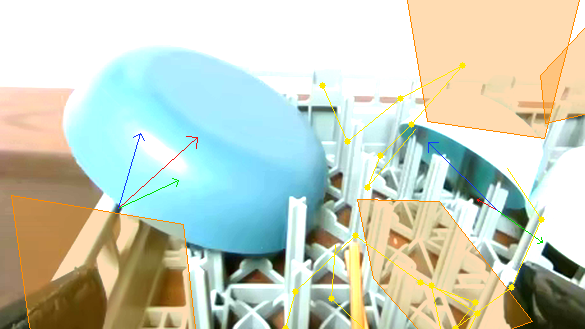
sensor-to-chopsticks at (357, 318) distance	256 mm
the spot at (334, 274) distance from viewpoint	309 mm
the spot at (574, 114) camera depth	434 mm
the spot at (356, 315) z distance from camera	258 mm
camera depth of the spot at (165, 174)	228 mm
